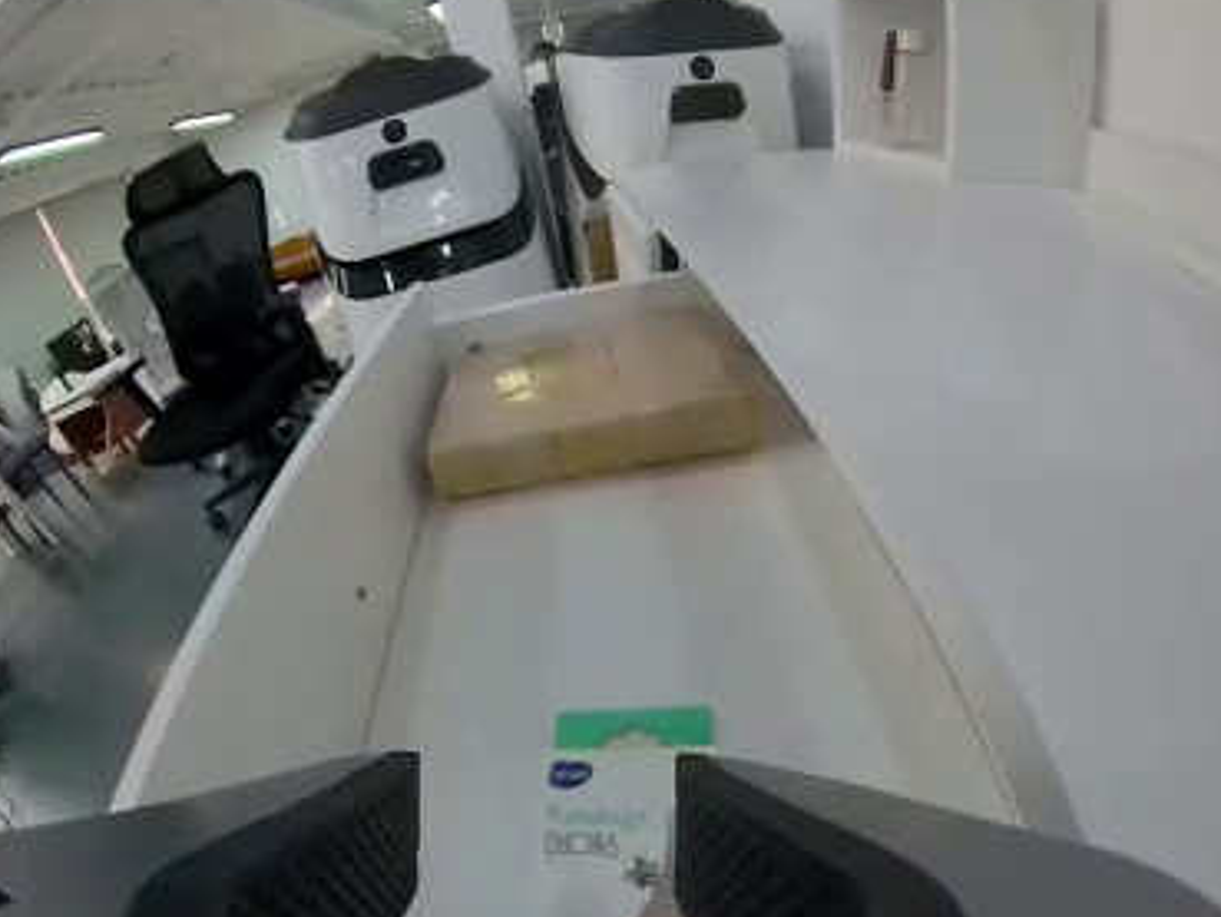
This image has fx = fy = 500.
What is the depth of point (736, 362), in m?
0.33
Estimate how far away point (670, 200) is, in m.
0.47
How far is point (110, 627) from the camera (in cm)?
134.8
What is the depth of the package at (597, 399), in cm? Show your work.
Physical size ≈ 21.2 cm
Edges: (435, 428), (738, 375)
Size in pixels = √((738 − 435)² + (428 − 375)²) = 308 px
Distance = focal length × physical size / size in pixels = 500 × 21.2 / 308 = 34.4 cm
